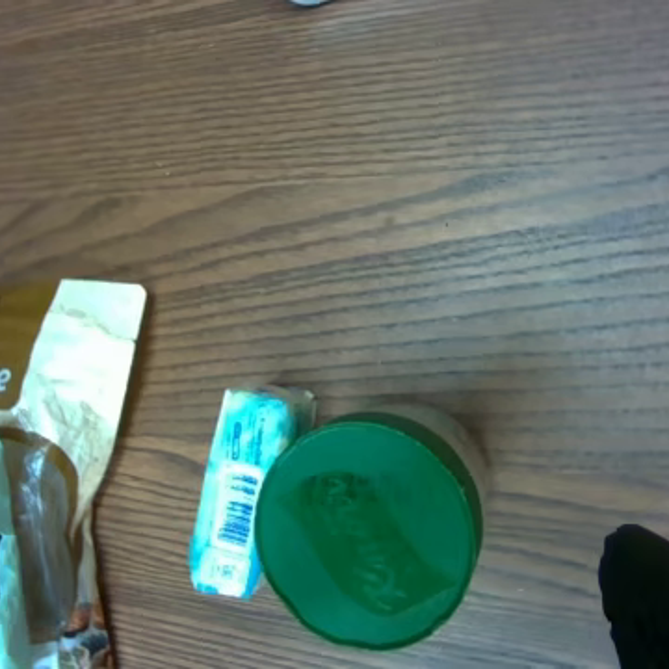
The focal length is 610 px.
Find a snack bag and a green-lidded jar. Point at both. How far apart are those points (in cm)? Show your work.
Snack bag: at (4, 402), depth ≈ 26.4 cm
Green-lidded jar: at (365, 530), depth ≈ 17.2 cm
Gap across the image ≈ 15.3 cm
Depth gap = 26.4 - 17.2 = 9.2 cm
Total distance = sqrt(gap across the image^2 + depth gap^2) = sqrt(15.3^2 + 9.2^2) = 17.9 cm
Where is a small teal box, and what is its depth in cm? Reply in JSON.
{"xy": [242, 487], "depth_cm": 22.1}
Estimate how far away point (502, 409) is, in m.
0.240
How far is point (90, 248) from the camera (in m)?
0.306
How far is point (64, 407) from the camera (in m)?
0.267
